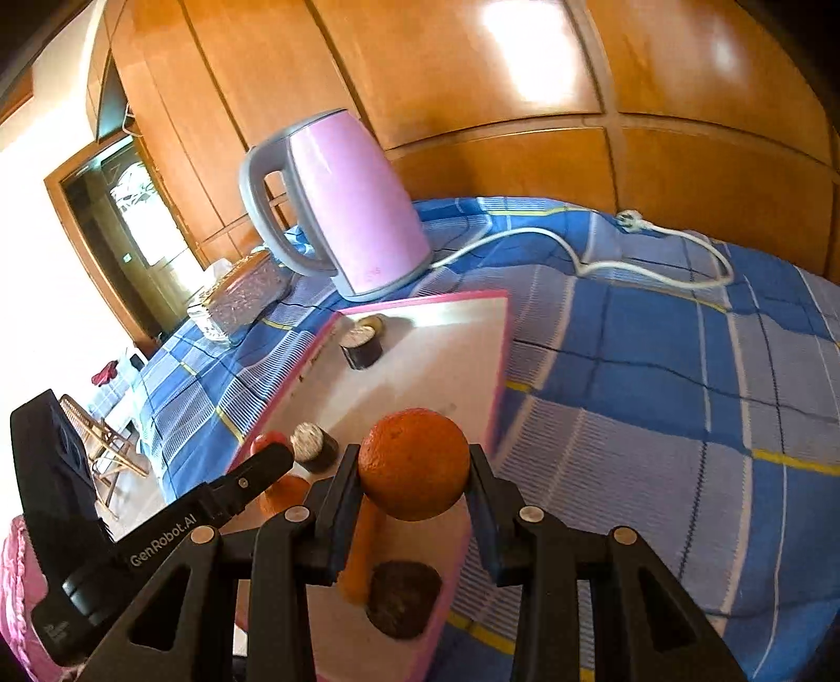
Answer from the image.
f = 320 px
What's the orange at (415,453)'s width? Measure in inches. Measured across, the orange at (415,453) comes to 1.4 inches.
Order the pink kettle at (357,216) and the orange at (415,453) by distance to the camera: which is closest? Comparing the pink kettle at (357,216) and the orange at (415,453), the smaller distance from the camera belongs to the orange.
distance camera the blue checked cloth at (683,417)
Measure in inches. The range from the camera to the blue checked cloth at (683,417) is 6.2 inches.
